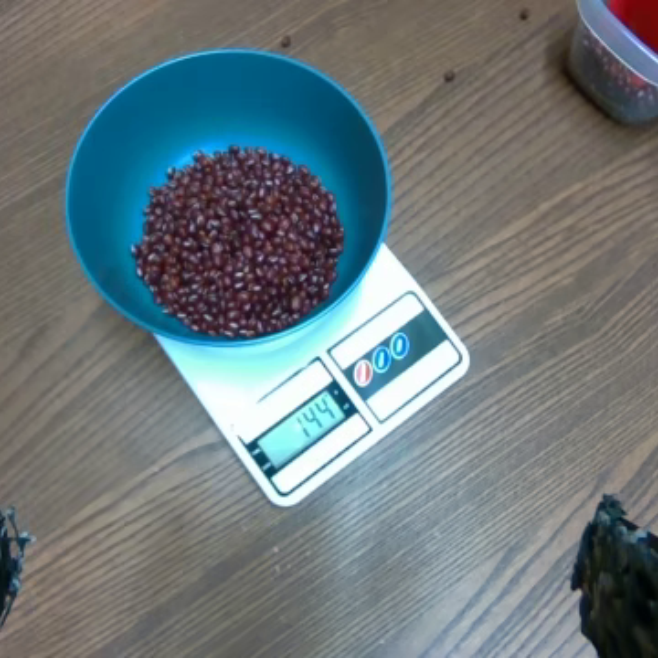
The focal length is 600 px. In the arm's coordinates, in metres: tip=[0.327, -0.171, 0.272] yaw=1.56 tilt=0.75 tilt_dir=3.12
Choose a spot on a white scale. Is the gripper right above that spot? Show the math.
White scale: at (306, 395)
Going straight down, the gripper lands at: (293, 517)
Gap right in the picture ≈ 0.006 m
Gap up in the picture ≈ 0.070 m
Picture right, in the arm's axes = (cos(yaw), sin(yaw)) = (cos(1.56), sin(1.56)) = (0.011, 1.000)
Picture up, in the arm's axes = (-sin(yaw), cos(yaw)) = (-1.000, 0.011)
Move = gap right × picture right + gap up × picture up = 0.006 × (0.011, 1.000) + 0.070 × (-1.000, 0.011) = (-0.070, 0.007) m
Target = tip + move = (0.327, -0.171) + (-0.070, 0.007) = (0.257, -0.164) m
Length of the move = √((-0.070)² + 0.007²) = 0.070 m
Lined up (within 0.02 m)? 0.070 ≥ 0.02, so no
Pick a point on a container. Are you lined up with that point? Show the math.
Container: at (638, 84)
Going straight down, the gripper lands at: (293, 517)
Gap right in the picture ≈ 0.219 m
Gap up in the picture ≈ 0.268 m
Picture right, in the arm's axes = (cos(yaw), sin(yaw)) = (cos(1.56), sin(1.56)) = (0.011, 1.000)
Picture up, in the arm's axes = (-sin(yaw), cos(yaw)) = (-1.000, 0.011)
Move = gap right × picture right + gap up × picture up = 0.219 × (0.011, 1.000) + 0.268 × (-1.000, 0.011) = (-0.266, 0.222) m
Target = tip + move = (0.327, -0.171) + (-0.266, 0.222) = (0.061, 0.051) m
Length of the move = √((-0.266)² + 0.222²) = 0.346 m
Lined up (within 0.02 m)? 0.346 ≥ 0.02, so no
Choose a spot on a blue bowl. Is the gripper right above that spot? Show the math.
Blue bowl: at (216, 99)
Going straight down, the gripper lands at: (293, 517)
Gap right in the picture ≈ -0.049 m
Gap up in the picture ≈ 0.234 m
Picture right, in the arm's axes = (cos(yaw), sin(yaw)) = (cos(1.56), sin(1.56)) = (0.011, 1.000)
Picture up, in the arm's axes = (-sin(yaw), cos(yaw)) = (-1.000, 0.011)
Move = gap right × picture right + gap up × picture up = -0.049 × (0.011, 1.000) + 0.234 × (-1.000, 0.011) = (-0.235, -0.046) m
Target = tip + move = (0.327, -0.171) + (-0.235, -0.046) = (0.092, -0.217) m
Length of the move = √((-0.235)² + (-0.046)²) = 0.239 m
Lined up (within 0.02 m)? 0.239 ≥ 0.02, so no
